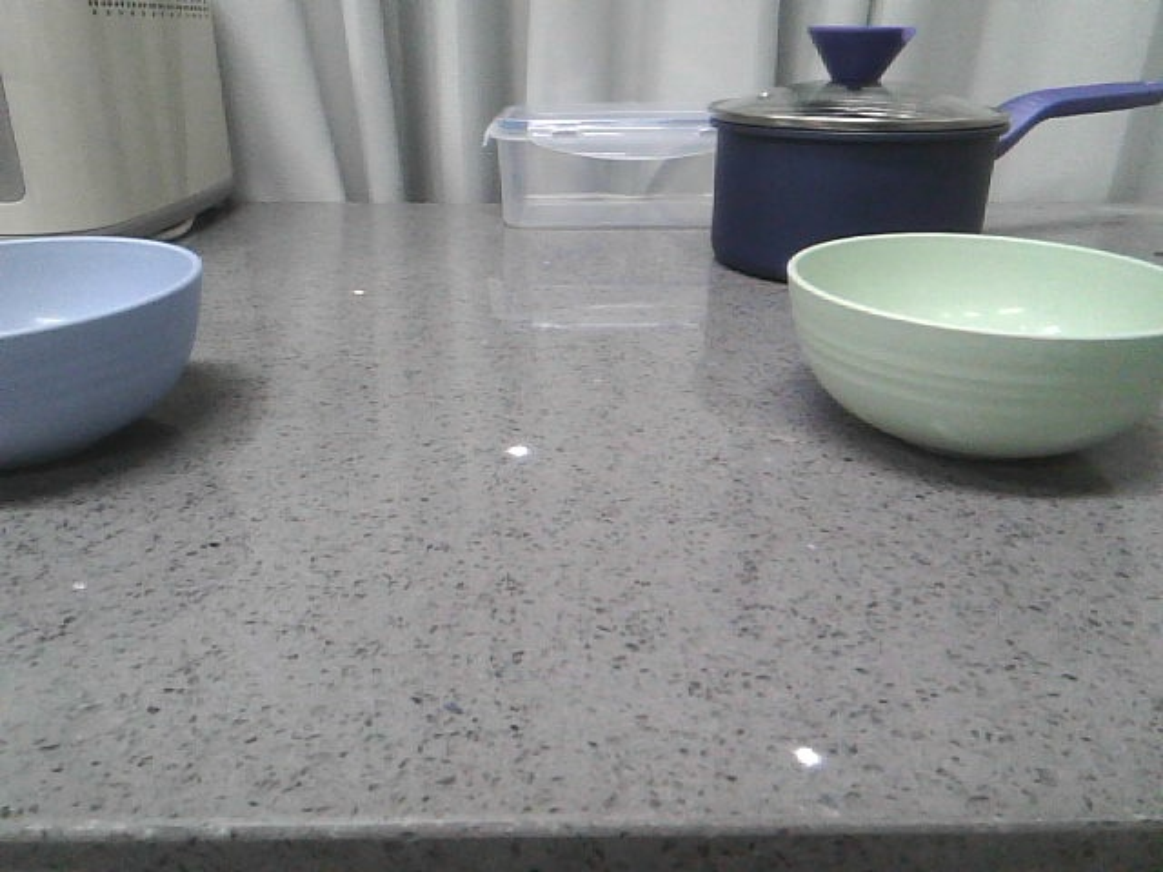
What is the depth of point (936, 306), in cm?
37.4
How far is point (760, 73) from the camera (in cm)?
71.5
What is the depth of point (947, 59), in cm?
74.1
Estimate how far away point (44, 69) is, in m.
0.478
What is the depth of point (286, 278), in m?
0.766
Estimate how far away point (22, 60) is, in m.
0.472
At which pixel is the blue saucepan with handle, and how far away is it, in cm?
(831, 157), 47.3 cm
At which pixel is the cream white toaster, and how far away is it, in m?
(119, 109), 0.522 m
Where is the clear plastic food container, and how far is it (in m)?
(620, 166), 0.815 m
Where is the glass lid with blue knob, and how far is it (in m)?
(860, 57), 0.503 m
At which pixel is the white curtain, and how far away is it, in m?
(335, 100), 0.789 m
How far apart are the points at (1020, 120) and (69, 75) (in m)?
0.564
